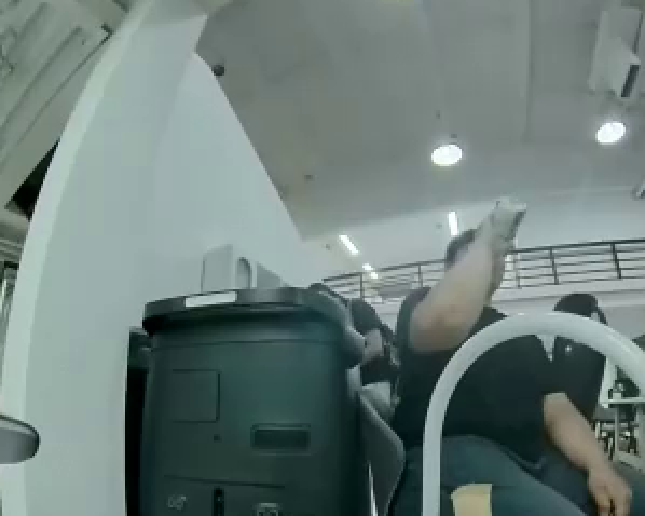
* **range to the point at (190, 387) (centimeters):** 69.0
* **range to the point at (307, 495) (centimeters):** 54.2
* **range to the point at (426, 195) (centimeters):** 665.3
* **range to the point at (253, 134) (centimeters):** 596.3
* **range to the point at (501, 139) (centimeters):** 530.9
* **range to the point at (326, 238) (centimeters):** 717.8
